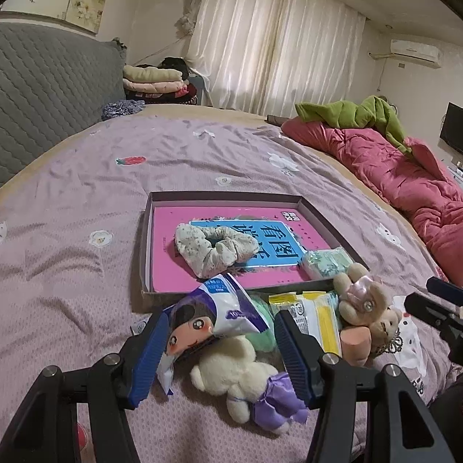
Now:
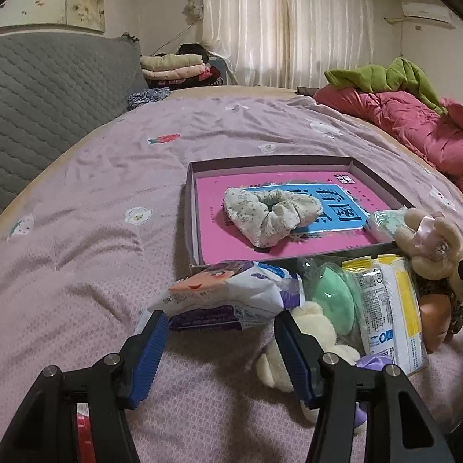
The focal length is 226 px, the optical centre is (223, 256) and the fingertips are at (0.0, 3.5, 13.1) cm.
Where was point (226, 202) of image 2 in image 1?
[176, 237]
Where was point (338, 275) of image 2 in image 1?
[264, 307]
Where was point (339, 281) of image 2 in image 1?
[264, 312]
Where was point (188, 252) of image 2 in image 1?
[141, 279]
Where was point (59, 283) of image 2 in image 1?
[30, 294]
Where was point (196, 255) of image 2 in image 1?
[147, 282]
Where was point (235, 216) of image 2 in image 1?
[183, 249]
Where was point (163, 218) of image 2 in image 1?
[122, 244]
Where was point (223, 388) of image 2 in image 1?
[165, 390]
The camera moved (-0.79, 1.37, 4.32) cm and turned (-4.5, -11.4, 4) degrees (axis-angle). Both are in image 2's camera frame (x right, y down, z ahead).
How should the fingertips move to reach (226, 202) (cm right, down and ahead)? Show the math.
In image 1: (176, 237)
Lens distortion: small
Without the rotation = (176, 237) rotated by (4.5, 11.4, -4) degrees = (220, 221)
Shift in y = 221 - 202 = 19 px
Pixels from centre = 221 - 256 = -35 px
Depth = (focal length * move down - pixels from centre * move ahead) / shift = (226 * 1.37 - (-35) * 4.32) / 19 = (309.62 - (-151.2)) / 19 = 460.82 / 19 = 24.3 cm
Right of the camera = (x - centre x) * depth / focal length = (226 - 223) * 24.3 / 226 = 0.3 cm
Down from the camera = (y - centre y) * depth / focal length = (202 - 256) * 24.3 / 226 = -5.8 cm
From the fingertips = (right, down, depth) - fingertips = (0.3, -5.8, 24.3) - (0.0, 3.5, 13.1) = (0.3, -9.3, 11.2) cm
Between the fingers? no
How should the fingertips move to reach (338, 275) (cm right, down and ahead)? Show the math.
In image 1: (264, 307)
Lens distortion: too large to triangulate
Estimated depth ~ 15.9 cm
Right of the camera ~ 9.0 cm
Down from the camera ~ 1.4 cm
From the fingertips = (right, down, depth) - fingertips = (9.0, 1.4, 15.9) - (0.0, 3.5, 13.1) = (9.0, -2.1, 2.8) cm
Between the fingers? no
